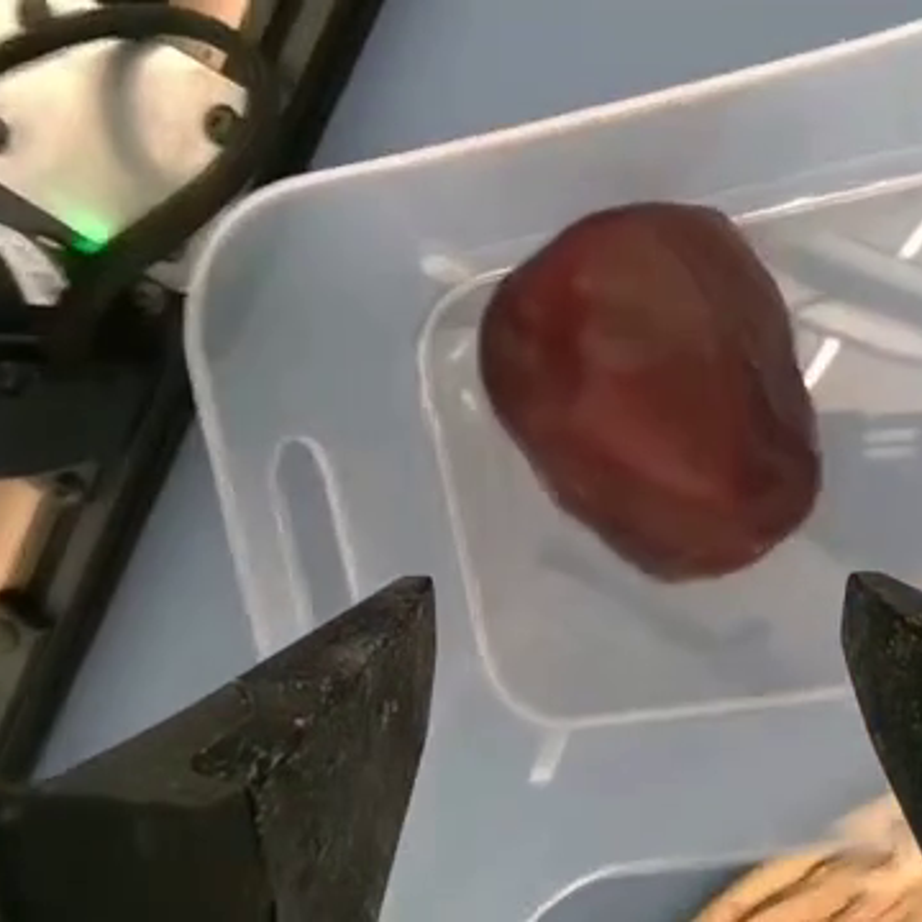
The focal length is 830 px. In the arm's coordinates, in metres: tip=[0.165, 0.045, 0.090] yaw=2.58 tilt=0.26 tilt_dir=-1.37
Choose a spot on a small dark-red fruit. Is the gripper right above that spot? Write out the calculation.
Small dark-red fruit: at (654, 390)
Spot straight below the gripper: (662, 540)
Error right in the picture ≈ -0.001 m
Error up in the picture ≈ 0.026 m
Picture right, in the arm's axes = (cos(yaw), sin(yaw)) = (cos(2.58), sin(2.58)) = (-0.846, 0.533)
Picture up, in the arm's axes = (-sin(yaw), cos(yaw)) = (-0.533, -0.846)
Move = error right × picture right + error up × picture up = -0.001 × (-0.846, 0.533) + 0.026 × (-0.533, -0.846) = (-0.013, -0.023) m
New position = tip + move = (0.165, 0.045) + (-0.013, -0.023) = (0.152, 0.022) m
Distance to move = √((-0.013)² + (-0.023)²) = 0.026 m
Lined up (within 0.02 m)? 0.026 ≥ 0.02, so no
